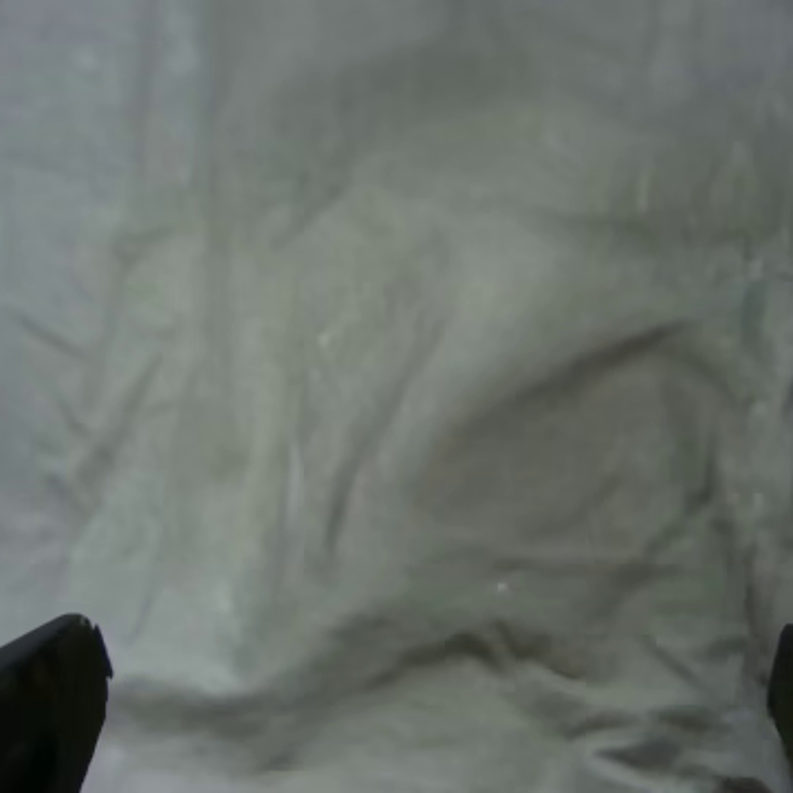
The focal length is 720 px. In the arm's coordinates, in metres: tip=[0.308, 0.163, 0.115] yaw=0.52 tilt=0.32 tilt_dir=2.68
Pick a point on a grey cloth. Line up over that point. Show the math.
Grey cloth: at (441, 351)
Spot straight below the gripper: (515, 445)
Gap right in the picture ≈ -0.023 m
Gap up in the picture ≈ 0.027 m
Picture right, in the arm's axes = (cos(yaw), sin(yaw)) = (cos(0.52), sin(0.52)) = (0.868, 0.497)
Picture up, in the arm's axes = (-sin(yaw), cos(yaw)) = (-0.497, 0.868)
Move = gap right · picture right + gap up · picture up = -0.023 · (0.868, 0.497) + 0.027 · (-0.497, 0.868) = (-0.033, 0.012) m
Goal = tip + move = (0.308, 0.163) + (-0.033, 0.012) = (0.275, 0.175) m
Length of the move = √((-0.033)² + 0.012²) = 0.035 m
Lined up to begin with (within 0.02 m)? 0.035 ≥ 0.02, so no
